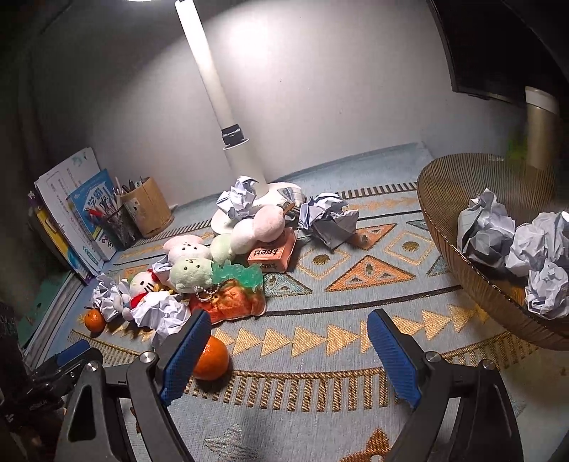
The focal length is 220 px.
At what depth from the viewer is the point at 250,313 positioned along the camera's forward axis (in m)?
0.201

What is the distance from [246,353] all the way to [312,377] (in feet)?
0.204

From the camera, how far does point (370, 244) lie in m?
0.234

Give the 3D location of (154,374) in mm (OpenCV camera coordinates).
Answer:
(-49, 45, 60)

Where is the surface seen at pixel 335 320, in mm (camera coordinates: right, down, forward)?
(41, 59, 176)

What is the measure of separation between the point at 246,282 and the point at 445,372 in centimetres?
17.4

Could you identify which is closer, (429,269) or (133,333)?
(429,269)

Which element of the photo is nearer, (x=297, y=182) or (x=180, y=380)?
(x=180, y=380)

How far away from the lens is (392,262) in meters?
0.204

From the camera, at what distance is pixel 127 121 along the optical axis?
34.9 centimetres

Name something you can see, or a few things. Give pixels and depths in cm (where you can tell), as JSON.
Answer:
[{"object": "wire bowl", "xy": [445, 227]}, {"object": "small tangerine", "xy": [212, 359], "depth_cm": 14.6}, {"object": "carrot-shaped toy", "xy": [231, 302], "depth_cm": 20.2}]

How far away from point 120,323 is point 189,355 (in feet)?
0.884

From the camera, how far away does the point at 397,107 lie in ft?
0.970

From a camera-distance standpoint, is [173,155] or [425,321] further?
[173,155]

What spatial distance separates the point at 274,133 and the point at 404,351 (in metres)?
0.399

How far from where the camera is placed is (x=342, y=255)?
9.22 inches

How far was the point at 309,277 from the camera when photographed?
0.224m

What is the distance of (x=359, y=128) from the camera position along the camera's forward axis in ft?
1.109
